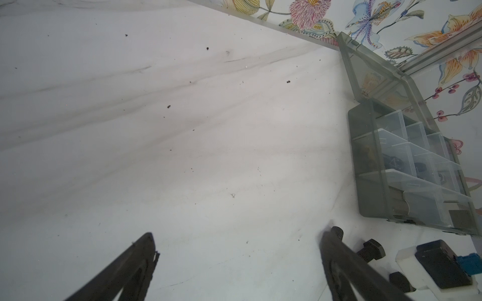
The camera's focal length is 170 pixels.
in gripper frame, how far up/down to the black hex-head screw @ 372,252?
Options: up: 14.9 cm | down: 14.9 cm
down: 14.9 cm
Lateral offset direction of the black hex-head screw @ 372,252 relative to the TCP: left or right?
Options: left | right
right
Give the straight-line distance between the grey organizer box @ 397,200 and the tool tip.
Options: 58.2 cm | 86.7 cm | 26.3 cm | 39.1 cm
39.1 cm
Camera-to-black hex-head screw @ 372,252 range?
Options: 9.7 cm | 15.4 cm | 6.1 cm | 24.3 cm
24.3 cm
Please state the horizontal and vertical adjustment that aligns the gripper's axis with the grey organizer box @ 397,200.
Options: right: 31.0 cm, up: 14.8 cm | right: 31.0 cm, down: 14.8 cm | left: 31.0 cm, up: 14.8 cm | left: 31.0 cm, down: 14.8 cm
right: 31.0 cm, down: 14.8 cm
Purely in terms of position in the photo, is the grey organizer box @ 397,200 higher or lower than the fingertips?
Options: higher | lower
higher
